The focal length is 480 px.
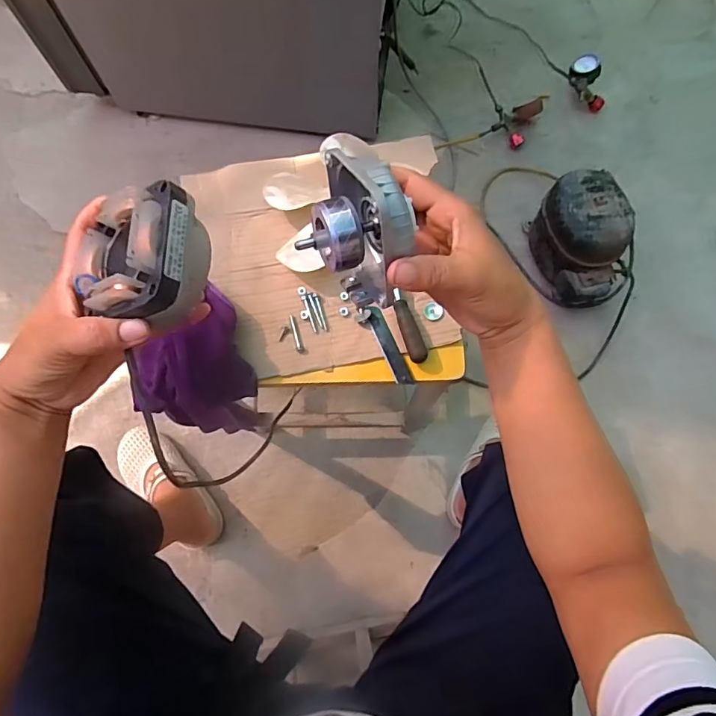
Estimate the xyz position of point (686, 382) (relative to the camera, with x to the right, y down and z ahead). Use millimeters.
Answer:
(621, 48, 886)

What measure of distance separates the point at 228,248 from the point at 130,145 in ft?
2.496

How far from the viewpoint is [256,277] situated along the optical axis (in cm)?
53.7

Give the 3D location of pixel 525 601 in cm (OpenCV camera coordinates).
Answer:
(15.3, 22.3, 42.7)

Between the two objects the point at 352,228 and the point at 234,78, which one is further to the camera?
the point at 234,78

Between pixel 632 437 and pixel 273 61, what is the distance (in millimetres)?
1053

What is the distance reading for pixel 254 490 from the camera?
34.58 inches

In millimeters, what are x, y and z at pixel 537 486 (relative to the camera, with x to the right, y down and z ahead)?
(134, 96, 351)

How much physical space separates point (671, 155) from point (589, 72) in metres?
0.261

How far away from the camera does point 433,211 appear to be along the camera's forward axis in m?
0.325

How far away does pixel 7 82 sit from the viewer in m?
1.191

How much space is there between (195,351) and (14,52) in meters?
1.241

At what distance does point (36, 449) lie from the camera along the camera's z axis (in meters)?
0.330

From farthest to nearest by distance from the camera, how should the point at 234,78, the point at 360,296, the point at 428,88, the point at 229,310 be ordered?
the point at 428,88 → the point at 234,78 → the point at 229,310 → the point at 360,296

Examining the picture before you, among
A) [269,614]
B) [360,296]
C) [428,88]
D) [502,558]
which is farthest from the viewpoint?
[428,88]

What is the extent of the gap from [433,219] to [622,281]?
729 millimetres

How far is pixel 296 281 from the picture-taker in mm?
534

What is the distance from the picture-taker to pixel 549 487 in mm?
342

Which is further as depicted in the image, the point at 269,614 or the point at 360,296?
the point at 269,614

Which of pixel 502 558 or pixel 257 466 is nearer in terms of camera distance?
pixel 502 558

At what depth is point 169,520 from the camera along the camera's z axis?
2.492 ft

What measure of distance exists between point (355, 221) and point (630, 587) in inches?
11.77

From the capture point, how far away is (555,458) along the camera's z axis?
13.31 inches
